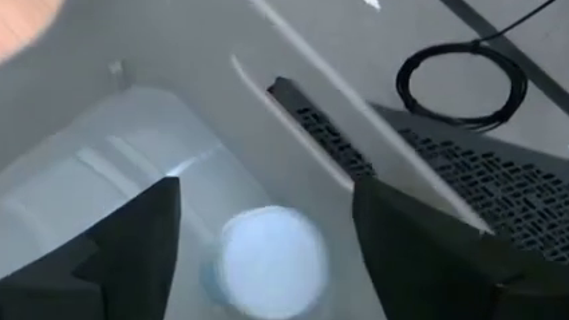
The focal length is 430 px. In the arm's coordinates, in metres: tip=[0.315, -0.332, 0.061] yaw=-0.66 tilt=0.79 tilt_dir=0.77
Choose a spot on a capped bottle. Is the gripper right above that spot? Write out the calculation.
Capped bottle: at (265, 264)
Going straight down, the gripper lands at: (259, 198)
Offset right in the image ≈ -0.001 m
Offset up in the image ≈ -0.017 m
Image right, in the arm's axes = (cos(yaw), sin(yaw)) = (cos(-0.66), sin(-0.66)) = (0.790, -0.613)
Image up, in the arm's axes = (-sin(yaw), cos(yaw)) = (0.613, 0.790)
Move = offset right · image right + offset up · image up = -0.001 · (0.790, -0.613) + (-0.017) · (0.613, 0.790) = (-0.011, -0.013) m
Target = tip + move = (0.315, -0.332) + (-0.011, -0.013) = (0.304, -0.345) m
Length of the move = √((-0.011)² + (-0.013)²) = 0.017 m
Lined up (within 0.02 m)? 0.017 < 0.02, so yes
